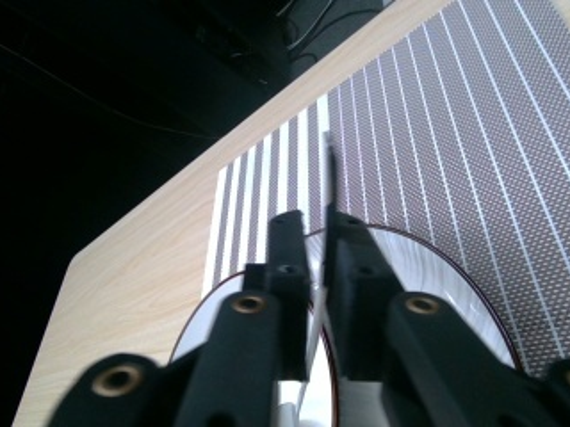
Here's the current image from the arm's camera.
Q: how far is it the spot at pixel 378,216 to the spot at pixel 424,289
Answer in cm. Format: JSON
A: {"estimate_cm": 6.4}
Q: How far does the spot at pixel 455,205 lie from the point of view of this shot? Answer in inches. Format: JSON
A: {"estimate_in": 7.9}
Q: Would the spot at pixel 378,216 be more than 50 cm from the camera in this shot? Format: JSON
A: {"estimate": false}
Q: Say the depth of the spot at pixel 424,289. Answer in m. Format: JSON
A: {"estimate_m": 0.181}
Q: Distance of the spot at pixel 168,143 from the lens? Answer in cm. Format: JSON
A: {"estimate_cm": 157.8}
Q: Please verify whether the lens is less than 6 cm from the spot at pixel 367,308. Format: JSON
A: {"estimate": false}
